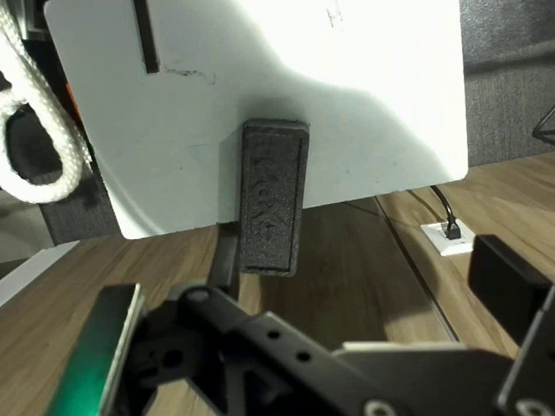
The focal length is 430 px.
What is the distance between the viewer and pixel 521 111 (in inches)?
44.71

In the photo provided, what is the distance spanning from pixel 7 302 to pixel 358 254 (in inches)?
35.02

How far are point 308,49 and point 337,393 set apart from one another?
29.1 cm

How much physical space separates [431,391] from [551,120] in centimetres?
128.8

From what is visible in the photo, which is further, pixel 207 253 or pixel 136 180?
pixel 207 253

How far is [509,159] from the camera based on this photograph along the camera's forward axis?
1175 millimetres

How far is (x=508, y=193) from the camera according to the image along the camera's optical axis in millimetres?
974

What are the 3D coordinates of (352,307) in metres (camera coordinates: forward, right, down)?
(0.692, 0.122, 0.162)

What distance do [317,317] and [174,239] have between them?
65.4 cm

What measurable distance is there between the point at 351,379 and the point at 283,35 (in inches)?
11.48

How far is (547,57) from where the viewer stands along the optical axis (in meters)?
1.08

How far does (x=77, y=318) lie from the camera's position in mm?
892

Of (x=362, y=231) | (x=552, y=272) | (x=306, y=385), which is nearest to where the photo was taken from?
(x=306, y=385)

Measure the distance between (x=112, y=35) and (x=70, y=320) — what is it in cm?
74.1

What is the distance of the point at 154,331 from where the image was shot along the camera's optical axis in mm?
109

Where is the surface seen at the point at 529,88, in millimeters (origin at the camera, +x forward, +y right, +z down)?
(1115, 658, -312)

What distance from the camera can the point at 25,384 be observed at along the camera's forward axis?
2.316ft

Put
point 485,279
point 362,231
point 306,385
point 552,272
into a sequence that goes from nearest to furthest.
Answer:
point 306,385 < point 485,279 < point 552,272 < point 362,231

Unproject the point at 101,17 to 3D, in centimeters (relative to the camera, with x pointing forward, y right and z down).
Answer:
(32.5, -13.4, -14.4)

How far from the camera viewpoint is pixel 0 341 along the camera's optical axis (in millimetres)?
878

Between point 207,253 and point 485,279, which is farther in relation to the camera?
point 207,253

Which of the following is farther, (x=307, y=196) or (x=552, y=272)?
(x=552, y=272)

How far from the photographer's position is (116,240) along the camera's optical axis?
1.36 meters
